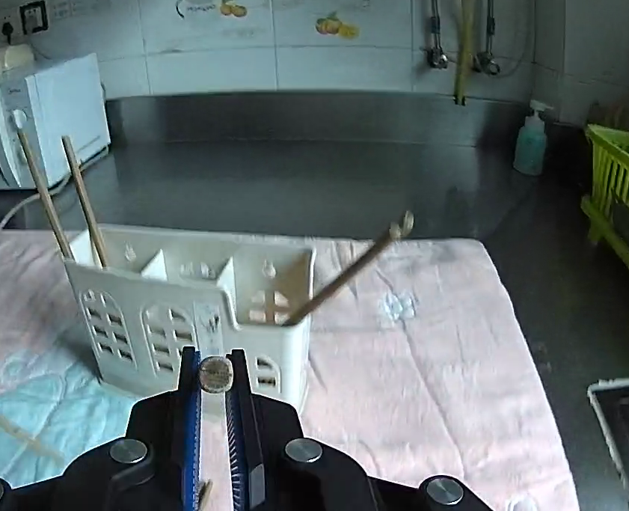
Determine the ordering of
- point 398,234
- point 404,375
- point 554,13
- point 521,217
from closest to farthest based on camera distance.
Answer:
point 398,234 → point 404,375 → point 521,217 → point 554,13

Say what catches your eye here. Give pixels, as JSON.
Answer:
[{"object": "stick", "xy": [215, 375]}]

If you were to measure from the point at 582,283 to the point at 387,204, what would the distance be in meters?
0.36

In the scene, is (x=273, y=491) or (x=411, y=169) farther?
(x=411, y=169)

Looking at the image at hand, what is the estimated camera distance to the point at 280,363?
33.5cm

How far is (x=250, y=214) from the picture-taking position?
74.2 centimetres

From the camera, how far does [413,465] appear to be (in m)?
0.34

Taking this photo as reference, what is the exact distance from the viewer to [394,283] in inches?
21.88

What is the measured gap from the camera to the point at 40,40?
3.214 ft

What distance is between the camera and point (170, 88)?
106.9 cm

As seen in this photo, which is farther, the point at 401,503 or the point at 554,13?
the point at 554,13

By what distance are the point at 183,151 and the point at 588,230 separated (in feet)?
2.91

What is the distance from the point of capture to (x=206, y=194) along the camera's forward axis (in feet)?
2.63

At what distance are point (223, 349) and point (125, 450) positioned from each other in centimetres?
26.2

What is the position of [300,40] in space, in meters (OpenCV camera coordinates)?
(-0.014, -0.505, 1.011)

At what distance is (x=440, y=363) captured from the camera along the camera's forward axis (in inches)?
17.29

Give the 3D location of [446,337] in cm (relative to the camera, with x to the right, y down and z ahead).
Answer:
(14.3, 8.5, 47.3)

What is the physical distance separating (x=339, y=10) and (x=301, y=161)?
381 millimetres
